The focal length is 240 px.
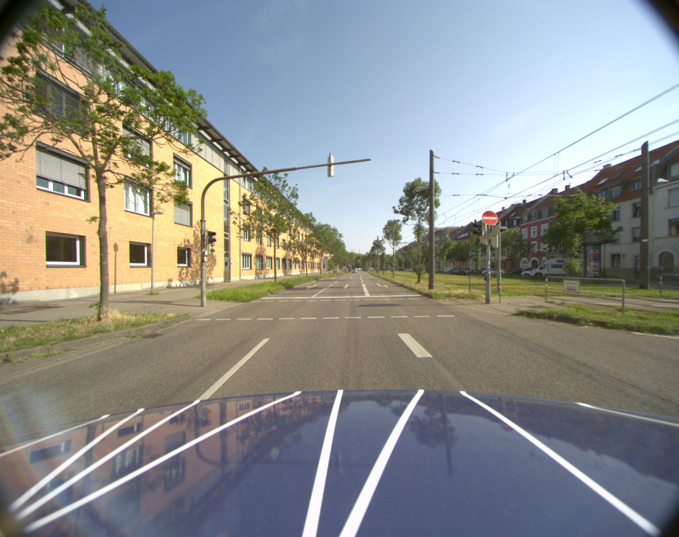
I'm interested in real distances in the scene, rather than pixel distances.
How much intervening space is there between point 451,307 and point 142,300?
560 inches

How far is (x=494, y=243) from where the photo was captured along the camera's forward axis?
466 inches

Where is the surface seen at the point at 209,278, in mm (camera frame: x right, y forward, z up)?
(-11907, 21554, -644)

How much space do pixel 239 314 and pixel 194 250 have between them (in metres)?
13.7

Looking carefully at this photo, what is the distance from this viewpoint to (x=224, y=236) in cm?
2405

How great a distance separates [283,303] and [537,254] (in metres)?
57.1

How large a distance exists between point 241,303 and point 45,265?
323 inches

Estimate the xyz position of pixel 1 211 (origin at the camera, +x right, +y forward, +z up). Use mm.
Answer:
(-12854, 9034, 2271)

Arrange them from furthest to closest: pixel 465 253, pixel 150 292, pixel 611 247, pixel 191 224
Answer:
pixel 465 253 → pixel 611 247 → pixel 191 224 → pixel 150 292

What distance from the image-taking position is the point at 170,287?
1719 cm

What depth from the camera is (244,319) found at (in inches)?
325

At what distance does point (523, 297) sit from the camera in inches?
429

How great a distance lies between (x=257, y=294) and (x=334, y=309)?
6.12 m

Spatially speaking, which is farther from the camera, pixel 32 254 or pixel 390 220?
pixel 390 220

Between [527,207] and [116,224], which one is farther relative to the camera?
[527,207]

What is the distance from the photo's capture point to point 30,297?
983 centimetres

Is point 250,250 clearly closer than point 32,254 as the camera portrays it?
No

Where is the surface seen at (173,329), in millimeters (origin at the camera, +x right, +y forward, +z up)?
(-5015, 7156, -1750)

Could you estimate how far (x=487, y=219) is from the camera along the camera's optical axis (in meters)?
9.05

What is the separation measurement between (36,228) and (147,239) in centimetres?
529

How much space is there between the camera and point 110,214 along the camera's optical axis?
13.0 metres

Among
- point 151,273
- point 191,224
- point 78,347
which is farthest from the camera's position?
point 191,224

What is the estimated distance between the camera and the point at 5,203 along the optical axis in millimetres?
9140
